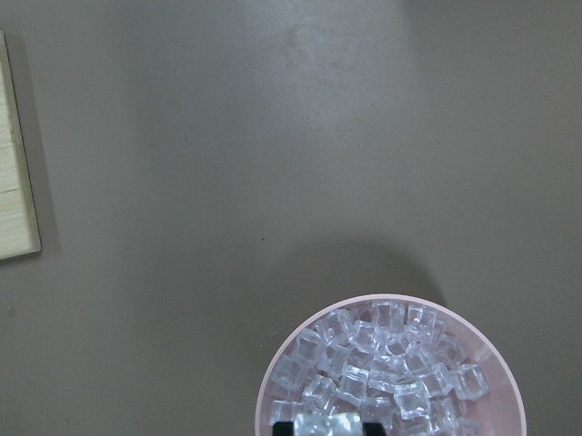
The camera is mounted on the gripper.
Q: How far back from the lens is the spot at [494, 331] in millimetres? Use a full sentence.
A: Looking through the camera, the spot at [494, 331] is about 404 mm away.
Q: distance from camera to the spot at [508, 71] in millimetres? Use a full sentence.
A: The picture puts the spot at [508, 71] at a depth of 415 mm.
Q: how far is the spot at [508, 71] from the spot at [14, 388] in real life
(in millimetres) Use a full sentence.
A: The 3D distance between the spot at [14, 388] and the spot at [508, 71] comes to 594 mm.
